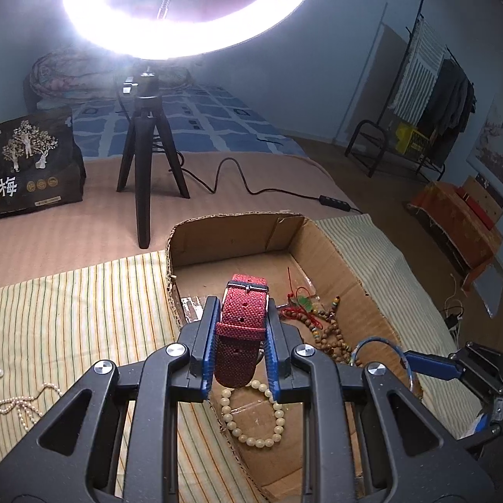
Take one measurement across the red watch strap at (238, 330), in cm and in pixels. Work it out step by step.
Actual span ≈ 2.0 cm
Endpoints: (215, 328), (264, 334)
Span in the image = √((264 - 215)² + (334 - 328)²) = 49 px
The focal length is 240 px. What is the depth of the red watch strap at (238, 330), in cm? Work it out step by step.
Depth = focal length · actual span / span in the image = 240 · 2.0 / 49 = 9.8 cm
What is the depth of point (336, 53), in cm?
124.5
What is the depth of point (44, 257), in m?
0.22
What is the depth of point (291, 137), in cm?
172.0
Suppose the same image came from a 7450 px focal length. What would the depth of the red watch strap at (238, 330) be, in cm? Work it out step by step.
Depth = focal length · actual span / span in the image = 7450 · 2.0 / 49 = 304.1 cm
